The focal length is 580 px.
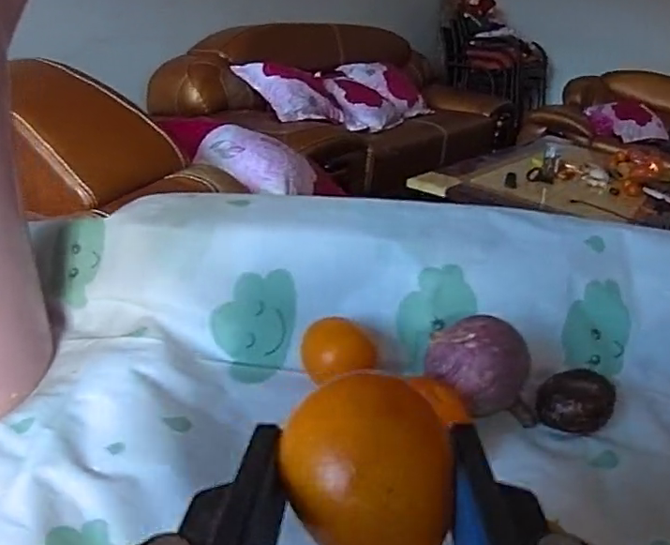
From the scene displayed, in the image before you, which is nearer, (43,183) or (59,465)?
(59,465)

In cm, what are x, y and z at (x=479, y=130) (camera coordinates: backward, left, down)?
(-314.2, -81.7, -81.4)

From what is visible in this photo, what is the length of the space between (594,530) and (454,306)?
0.136 meters

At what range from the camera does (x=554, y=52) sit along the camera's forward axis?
400.8cm

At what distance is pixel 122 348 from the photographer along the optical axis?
11.00 inches

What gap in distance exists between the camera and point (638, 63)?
12.024 ft

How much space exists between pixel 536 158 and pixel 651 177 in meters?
0.463

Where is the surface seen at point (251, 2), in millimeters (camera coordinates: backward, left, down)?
(-2784, 452, -1430)

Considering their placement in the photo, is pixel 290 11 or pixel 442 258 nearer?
pixel 442 258

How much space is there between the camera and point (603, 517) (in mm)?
199

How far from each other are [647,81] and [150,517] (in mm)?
4169

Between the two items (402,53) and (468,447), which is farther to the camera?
(402,53)

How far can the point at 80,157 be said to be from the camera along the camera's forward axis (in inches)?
38.67

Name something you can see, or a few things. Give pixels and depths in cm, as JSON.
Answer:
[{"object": "orange", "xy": [367, 472], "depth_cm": 9.6}]

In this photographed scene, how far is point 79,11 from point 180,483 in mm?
2402

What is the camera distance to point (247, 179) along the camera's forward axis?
1.270 metres

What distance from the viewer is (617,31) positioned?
12.055ft

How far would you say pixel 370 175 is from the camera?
231.5cm
